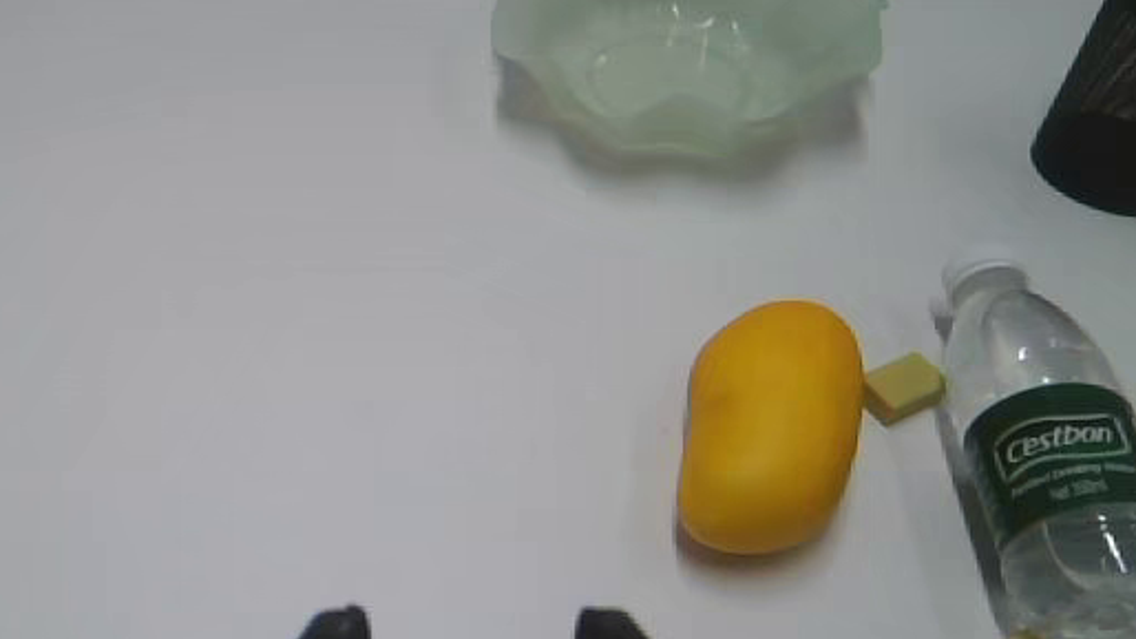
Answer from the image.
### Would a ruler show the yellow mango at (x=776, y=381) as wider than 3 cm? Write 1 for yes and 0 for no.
1

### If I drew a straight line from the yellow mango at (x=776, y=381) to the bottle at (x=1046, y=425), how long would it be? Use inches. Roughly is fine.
about 4 in

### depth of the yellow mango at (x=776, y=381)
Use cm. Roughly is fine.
about 40 cm

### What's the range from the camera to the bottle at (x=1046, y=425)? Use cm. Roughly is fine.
about 38 cm

